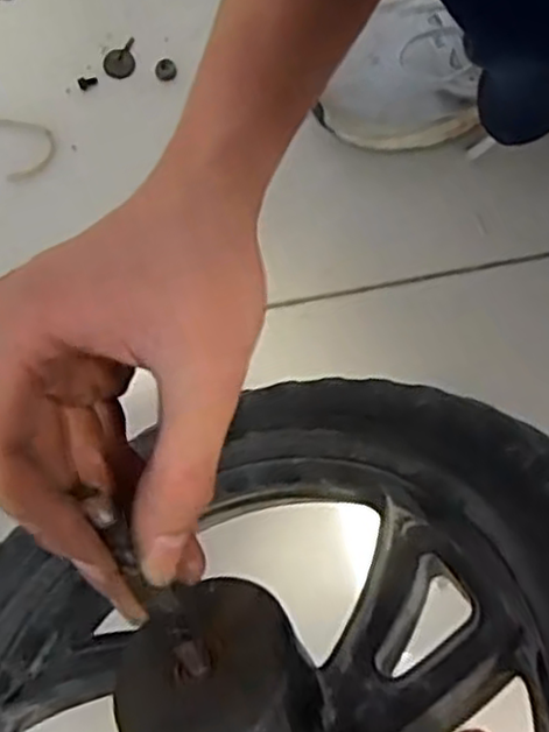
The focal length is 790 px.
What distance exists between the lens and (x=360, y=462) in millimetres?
320

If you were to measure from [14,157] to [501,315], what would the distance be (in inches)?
13.56

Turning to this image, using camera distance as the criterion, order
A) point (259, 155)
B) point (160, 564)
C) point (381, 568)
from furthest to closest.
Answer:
1. point (381, 568)
2. point (259, 155)
3. point (160, 564)

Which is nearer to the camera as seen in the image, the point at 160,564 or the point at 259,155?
the point at 160,564

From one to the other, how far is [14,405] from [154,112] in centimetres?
36.6

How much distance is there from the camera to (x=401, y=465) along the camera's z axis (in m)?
0.308

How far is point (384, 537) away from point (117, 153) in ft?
1.080

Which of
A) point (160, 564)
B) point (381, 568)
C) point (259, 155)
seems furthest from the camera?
point (381, 568)

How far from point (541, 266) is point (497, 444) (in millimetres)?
304

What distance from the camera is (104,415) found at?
27.6cm

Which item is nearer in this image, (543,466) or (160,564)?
(160,564)

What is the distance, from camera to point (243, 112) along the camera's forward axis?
0.255 meters

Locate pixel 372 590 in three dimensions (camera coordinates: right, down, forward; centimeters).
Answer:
(2.9, 6.8, 29.3)

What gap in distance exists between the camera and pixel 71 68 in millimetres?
524

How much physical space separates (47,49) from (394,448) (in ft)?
1.274

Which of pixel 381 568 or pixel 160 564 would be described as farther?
pixel 381 568

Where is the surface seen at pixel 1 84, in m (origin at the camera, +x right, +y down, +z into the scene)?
(-0.193, -0.196, 0.512)

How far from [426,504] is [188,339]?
115mm

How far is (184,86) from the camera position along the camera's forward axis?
0.539 metres

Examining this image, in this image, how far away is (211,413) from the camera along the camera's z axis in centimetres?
23.0

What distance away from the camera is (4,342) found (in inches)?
8.67

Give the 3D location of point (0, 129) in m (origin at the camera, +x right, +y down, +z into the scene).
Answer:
(-0.191, -0.162, 0.511)

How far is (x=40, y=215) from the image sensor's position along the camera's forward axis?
1.678 feet
